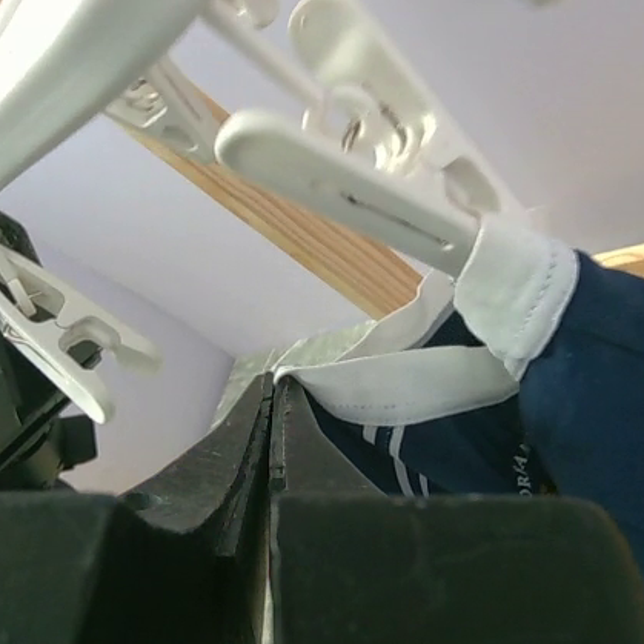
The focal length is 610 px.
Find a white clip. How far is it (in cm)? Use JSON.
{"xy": [68, 320], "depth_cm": 15.0}
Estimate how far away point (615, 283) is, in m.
0.123
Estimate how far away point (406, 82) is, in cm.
12.1
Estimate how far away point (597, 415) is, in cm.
12.6
